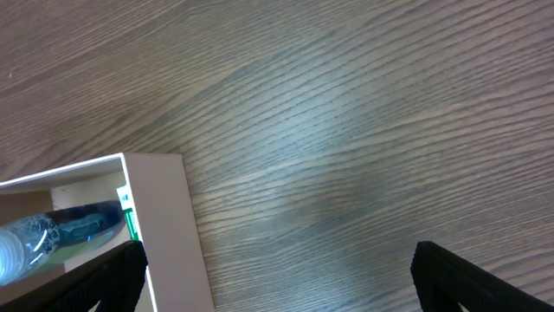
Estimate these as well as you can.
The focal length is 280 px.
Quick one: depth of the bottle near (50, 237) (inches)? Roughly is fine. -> 10 inches
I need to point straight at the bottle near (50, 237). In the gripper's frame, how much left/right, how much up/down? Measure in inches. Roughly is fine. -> 8 inches left / 4 inches down
